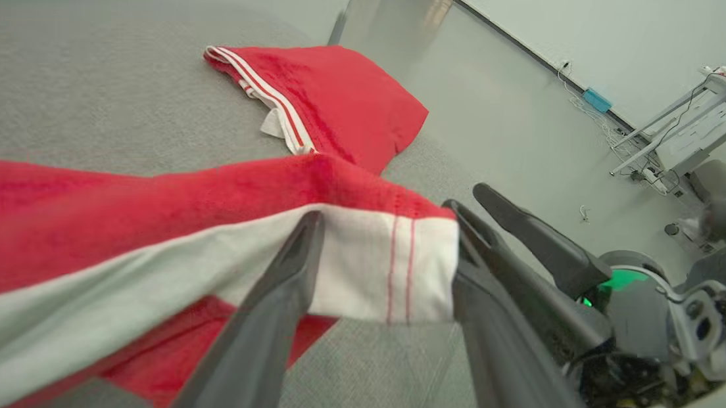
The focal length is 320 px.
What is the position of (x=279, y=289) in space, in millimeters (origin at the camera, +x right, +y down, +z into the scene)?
(-19, 20, 74)

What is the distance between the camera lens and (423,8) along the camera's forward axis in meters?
2.960

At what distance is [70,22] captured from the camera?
0.271m

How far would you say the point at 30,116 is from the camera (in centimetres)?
19.1

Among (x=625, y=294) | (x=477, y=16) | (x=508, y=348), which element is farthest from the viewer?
(x=477, y=16)

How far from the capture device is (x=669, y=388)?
3.79 inches

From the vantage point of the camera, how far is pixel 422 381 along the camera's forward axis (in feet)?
0.744

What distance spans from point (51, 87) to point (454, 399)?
1.192ft

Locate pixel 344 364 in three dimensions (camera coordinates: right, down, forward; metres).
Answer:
(-0.011, 0.101, 0.200)

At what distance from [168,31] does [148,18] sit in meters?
0.030

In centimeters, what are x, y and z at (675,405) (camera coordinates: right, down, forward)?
(9.9, 6.4, 9.4)

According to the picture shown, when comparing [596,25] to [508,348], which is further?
[596,25]

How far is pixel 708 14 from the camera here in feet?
8.328

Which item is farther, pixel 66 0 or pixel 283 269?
pixel 66 0

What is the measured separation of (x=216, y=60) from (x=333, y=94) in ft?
0.389

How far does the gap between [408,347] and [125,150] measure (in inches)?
9.41

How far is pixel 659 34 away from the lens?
2.891 meters

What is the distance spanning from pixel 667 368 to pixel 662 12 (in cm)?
423.3

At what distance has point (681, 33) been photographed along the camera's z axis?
9.172 ft

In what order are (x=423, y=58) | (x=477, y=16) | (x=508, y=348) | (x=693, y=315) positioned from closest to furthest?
(x=508, y=348) < (x=693, y=315) < (x=423, y=58) < (x=477, y=16)

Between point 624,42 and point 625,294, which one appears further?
point 624,42

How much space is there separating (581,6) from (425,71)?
2.414 m

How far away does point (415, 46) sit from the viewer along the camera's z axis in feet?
7.211
